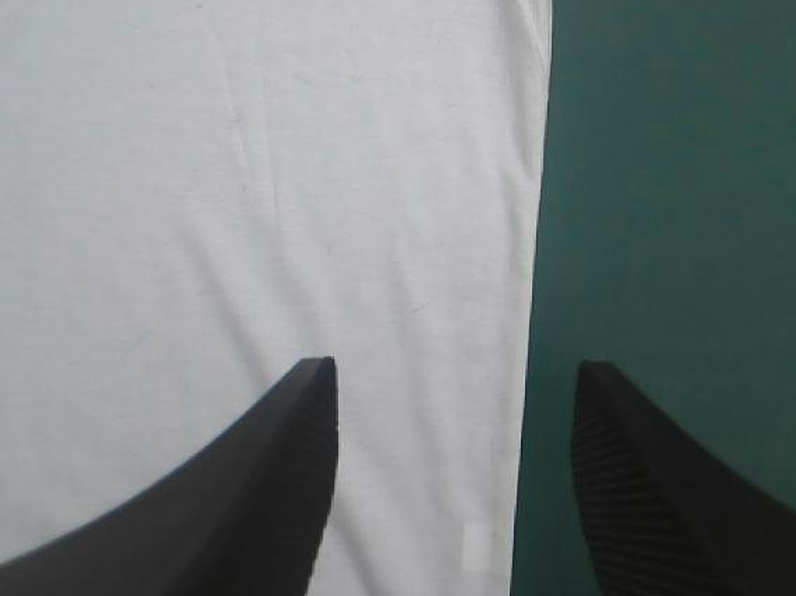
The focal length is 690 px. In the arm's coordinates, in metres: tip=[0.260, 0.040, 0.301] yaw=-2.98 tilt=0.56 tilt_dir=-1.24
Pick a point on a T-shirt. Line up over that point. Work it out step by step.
T-shirt: pixel (273, 125)
Spot straight below the gripper: (494, 378)
Offset right in the image ≈ -0.119 m
Offset up in the image ≈ 0.129 m
Image right, in the arm's axes = (cos(yaw), sin(yaw)) = (cos(-2.98), sin(-2.98)) = (-0.987, -0.161)
Image up, in the arm's axes = (-sin(yaw), cos(yaw)) = (0.161, -0.987)
Move = offset right × image right + offset up × image up = -0.119 × (-0.987, -0.161) + 0.129 × (0.161, -0.987) = (0.138, -0.108) m
New position = tip + move = (0.260, 0.040) + (0.138, -0.108) = (0.398, -0.068) m
Distance to move = √(0.138² + (-0.108)²) = 0.175 m
Lined up before the move (within 0.02 m)? 0.175 ≥ 0.02, so no
